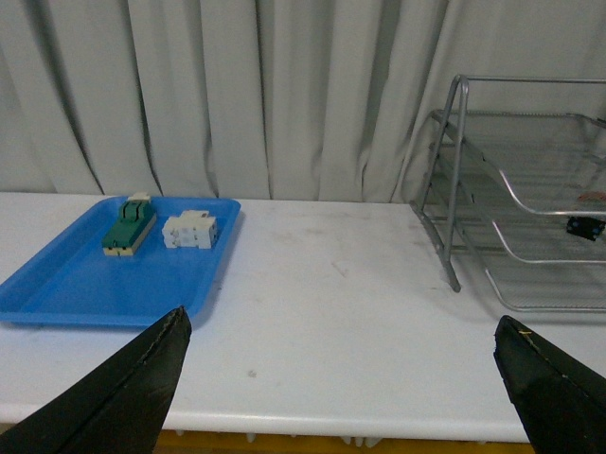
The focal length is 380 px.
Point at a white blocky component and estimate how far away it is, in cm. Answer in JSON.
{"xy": [190, 231], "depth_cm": 60.0}
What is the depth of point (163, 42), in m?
0.610
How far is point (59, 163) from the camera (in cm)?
73.5
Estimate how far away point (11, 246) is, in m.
0.619
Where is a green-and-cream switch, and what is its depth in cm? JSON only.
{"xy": [129, 227], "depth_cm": 60.8}
